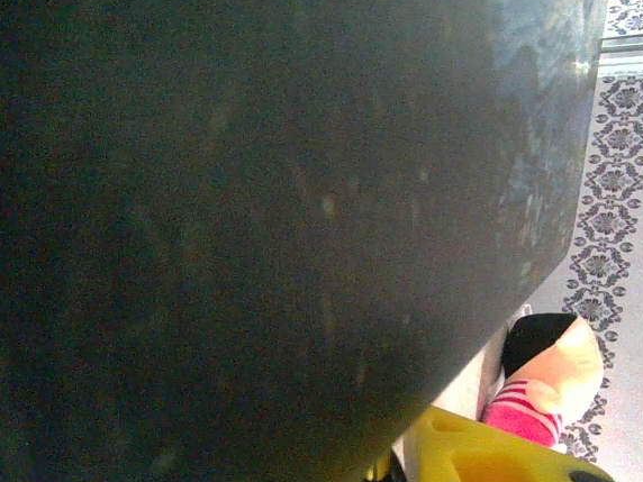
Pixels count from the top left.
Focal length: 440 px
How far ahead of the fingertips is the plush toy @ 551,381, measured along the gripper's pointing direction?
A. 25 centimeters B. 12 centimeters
A
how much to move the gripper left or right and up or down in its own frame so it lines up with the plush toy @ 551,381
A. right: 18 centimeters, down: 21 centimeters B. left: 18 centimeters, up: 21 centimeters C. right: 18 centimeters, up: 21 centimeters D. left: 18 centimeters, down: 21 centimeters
A
